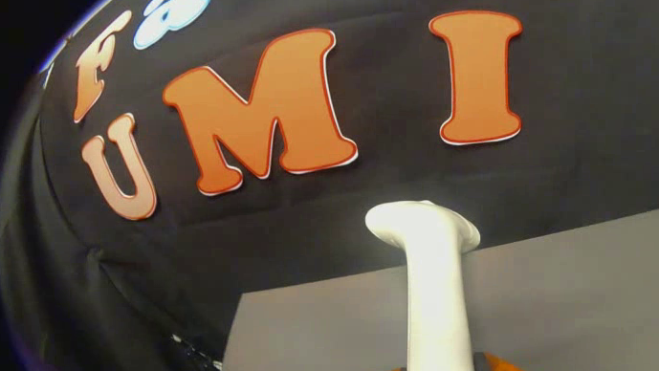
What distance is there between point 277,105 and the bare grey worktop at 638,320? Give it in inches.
roughly 26 inches
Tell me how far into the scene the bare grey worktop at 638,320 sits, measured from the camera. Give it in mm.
The camera is 133 millimeters from the bare grey worktop at 638,320.
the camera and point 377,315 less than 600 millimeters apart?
Yes.
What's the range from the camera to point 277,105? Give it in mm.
Its depth is about 619 millimeters.
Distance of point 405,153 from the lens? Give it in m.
Around 0.64 meters.
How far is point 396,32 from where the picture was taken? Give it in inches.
About 22 inches.
